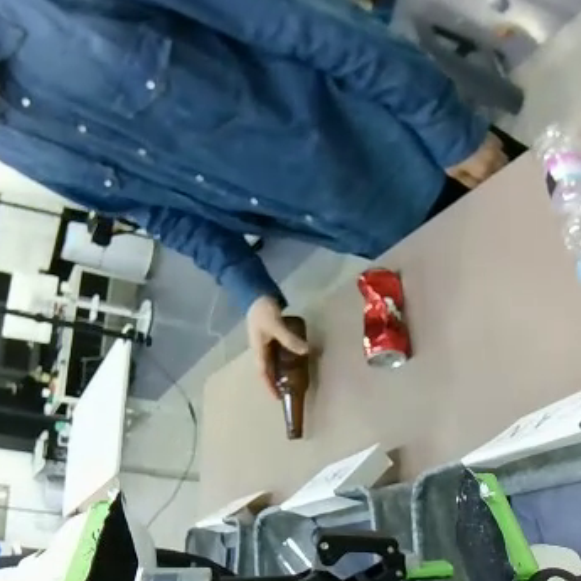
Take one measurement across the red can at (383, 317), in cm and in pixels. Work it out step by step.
True size ≈ 13.3 cm
Endpoints: (379, 267), (389, 368)
Apparent size = √((389 - 379)² + (368 - 267)²) = 101 px
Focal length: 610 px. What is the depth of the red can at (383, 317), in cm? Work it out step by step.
Distance = focal length · true size / apparent size = 610 · 13.3 / 101 = 80.3 cm
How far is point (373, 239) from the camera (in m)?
0.844
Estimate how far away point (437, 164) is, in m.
0.763
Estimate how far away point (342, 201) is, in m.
0.782
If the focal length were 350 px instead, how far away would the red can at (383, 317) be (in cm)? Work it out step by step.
Distance = focal length · true size / apparent size = 350 · 13.3 / 101 = 46.1 cm
